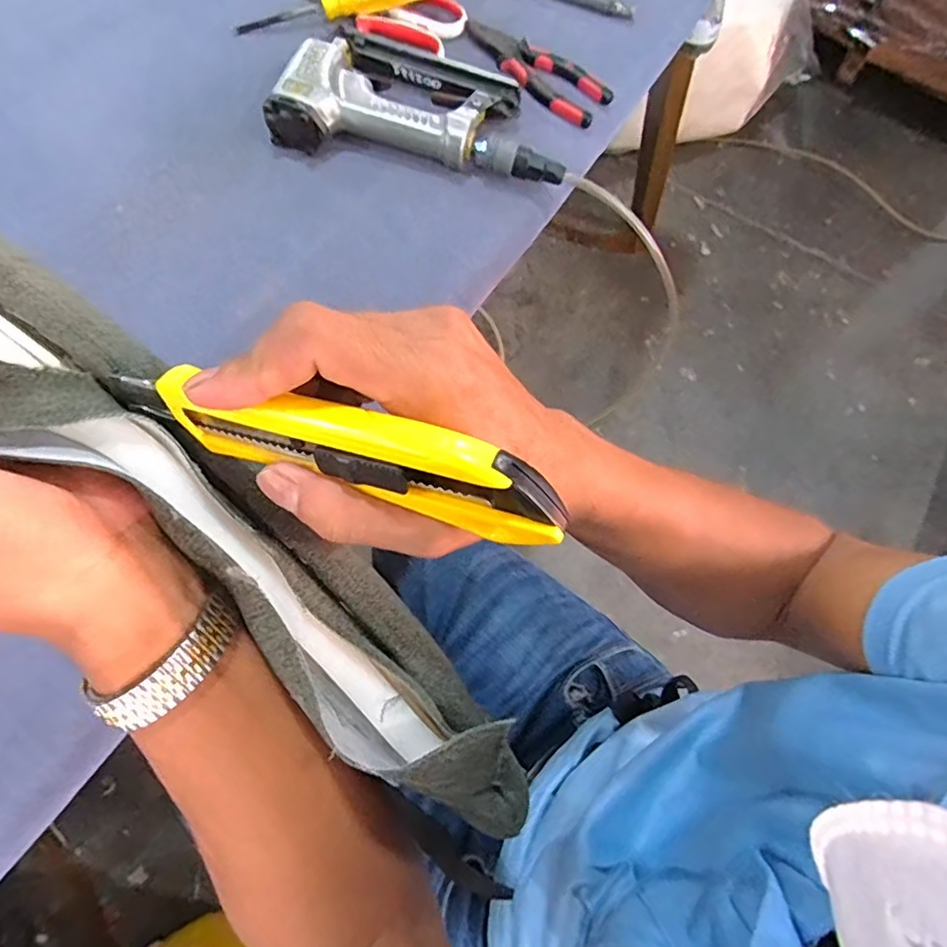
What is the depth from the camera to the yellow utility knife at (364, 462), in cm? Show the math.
Edge pixels: (113, 375), (565, 518)
True span across the view: about 14.7 cm
Apparent span = sqrt((565 - 113)^2 + (518 - 375)^2) = 474 px
Focal length: about 590 px
Depth = focal length * true span / apparent span = 590 * 14.7 / 474 = 18.3 cm
